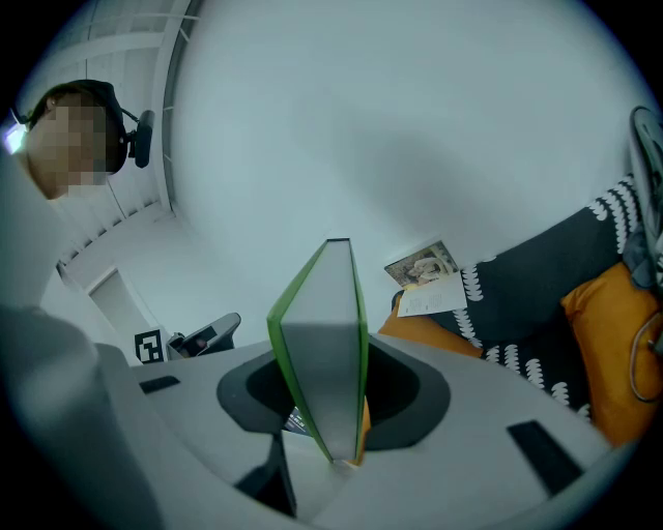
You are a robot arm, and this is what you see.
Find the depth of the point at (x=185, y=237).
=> Around 1630 millimetres
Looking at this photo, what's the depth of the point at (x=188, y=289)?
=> Around 1449 millimetres
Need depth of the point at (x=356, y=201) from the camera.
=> Around 483 millimetres
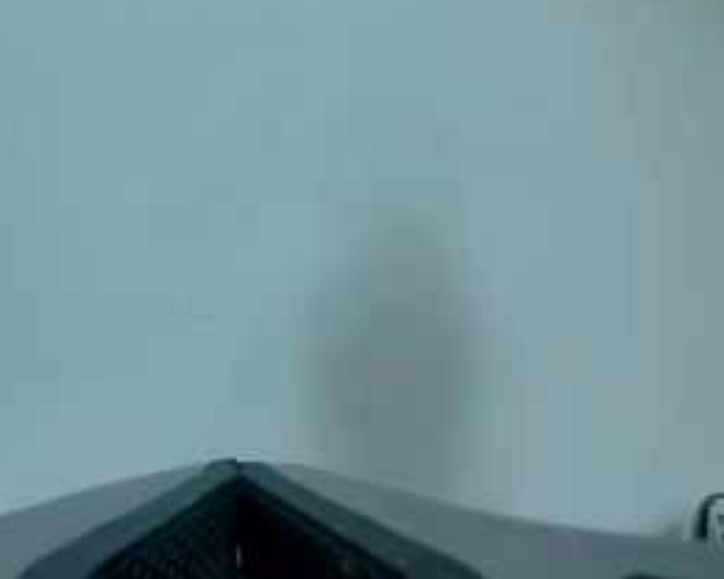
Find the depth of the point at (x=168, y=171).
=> Around 500 millimetres
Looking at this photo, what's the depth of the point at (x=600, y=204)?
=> Around 731 millimetres
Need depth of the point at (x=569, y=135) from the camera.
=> Around 713 millimetres
